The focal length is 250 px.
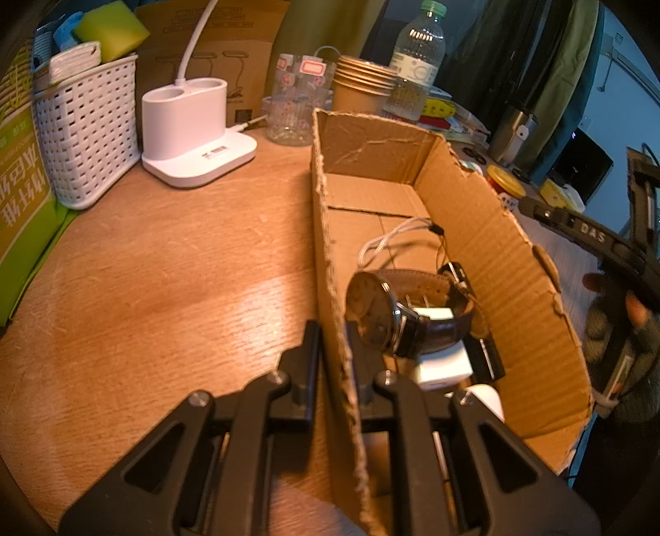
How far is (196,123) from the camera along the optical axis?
7.14 inches

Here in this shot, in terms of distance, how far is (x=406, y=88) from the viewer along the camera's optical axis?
0.817 ft

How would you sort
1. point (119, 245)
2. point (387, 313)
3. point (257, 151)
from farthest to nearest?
point (257, 151) > point (119, 245) > point (387, 313)

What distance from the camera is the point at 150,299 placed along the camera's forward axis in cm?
11.9

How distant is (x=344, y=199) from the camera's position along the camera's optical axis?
0.690 feet

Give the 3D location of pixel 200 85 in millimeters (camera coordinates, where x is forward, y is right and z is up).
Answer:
(181, -127, 180)

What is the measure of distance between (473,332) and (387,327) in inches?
2.17

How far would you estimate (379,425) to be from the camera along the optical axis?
0.066 m

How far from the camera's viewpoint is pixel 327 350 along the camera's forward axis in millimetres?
101

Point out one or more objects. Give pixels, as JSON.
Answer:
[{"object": "white lattice basket", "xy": [89, 123]}, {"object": "green sponge", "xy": [111, 31]}, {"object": "box", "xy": [330, 263]}]

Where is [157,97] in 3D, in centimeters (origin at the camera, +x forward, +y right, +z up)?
(15.1, -15.3, 15.2)

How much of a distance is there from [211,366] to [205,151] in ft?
0.626

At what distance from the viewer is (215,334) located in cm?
12.0

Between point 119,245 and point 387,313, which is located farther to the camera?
point 119,245

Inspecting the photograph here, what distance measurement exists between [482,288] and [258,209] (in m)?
0.175

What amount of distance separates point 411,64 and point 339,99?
105mm

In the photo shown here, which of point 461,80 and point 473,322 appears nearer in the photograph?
point 473,322

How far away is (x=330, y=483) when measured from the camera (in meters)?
0.087
